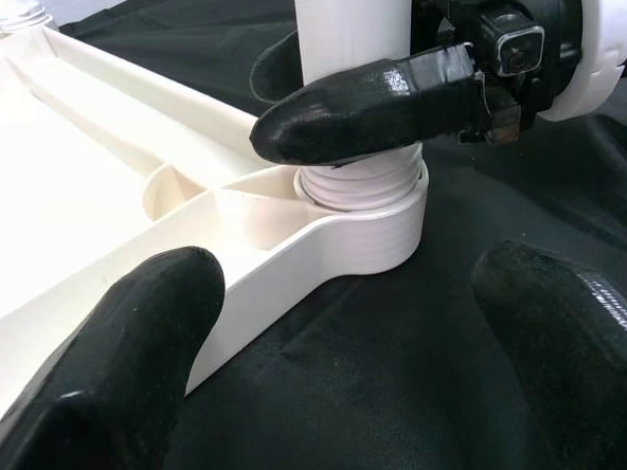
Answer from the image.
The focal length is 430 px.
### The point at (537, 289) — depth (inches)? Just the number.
2.7

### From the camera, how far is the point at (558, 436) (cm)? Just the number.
6.1

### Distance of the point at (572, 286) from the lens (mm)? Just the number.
62

